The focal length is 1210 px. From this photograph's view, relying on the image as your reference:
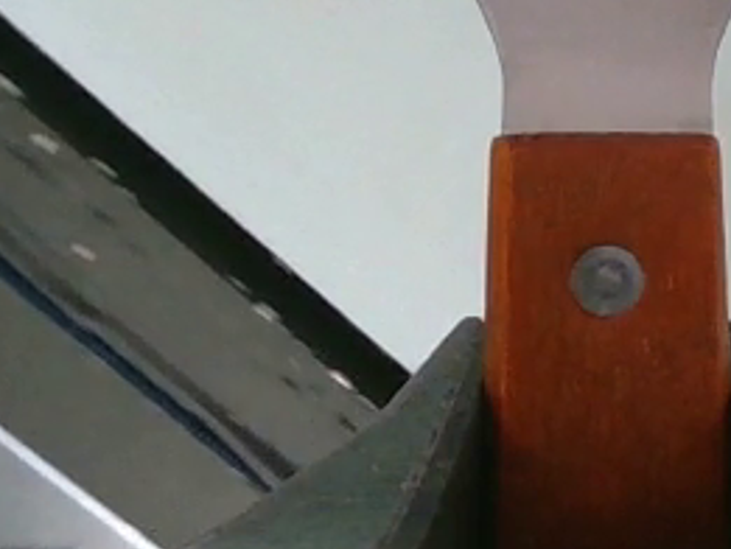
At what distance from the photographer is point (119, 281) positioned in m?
0.41

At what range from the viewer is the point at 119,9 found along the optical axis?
35.7 cm

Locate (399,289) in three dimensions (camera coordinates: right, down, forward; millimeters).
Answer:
(12, 4, 378)

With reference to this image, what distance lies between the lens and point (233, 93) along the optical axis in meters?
0.36

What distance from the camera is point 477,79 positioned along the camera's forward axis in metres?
0.33

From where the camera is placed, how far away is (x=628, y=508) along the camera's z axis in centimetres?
10.7

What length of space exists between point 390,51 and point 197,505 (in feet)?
0.65

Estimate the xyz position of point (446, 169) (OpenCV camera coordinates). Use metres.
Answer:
(0.024, -0.030, 0.349)

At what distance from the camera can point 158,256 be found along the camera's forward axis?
0.40 m

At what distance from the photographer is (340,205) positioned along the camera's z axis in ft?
1.21

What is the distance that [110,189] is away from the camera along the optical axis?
39.2 cm

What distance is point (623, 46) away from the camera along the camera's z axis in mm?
115

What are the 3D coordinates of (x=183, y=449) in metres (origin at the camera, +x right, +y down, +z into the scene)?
(-0.060, 0.060, 0.443)
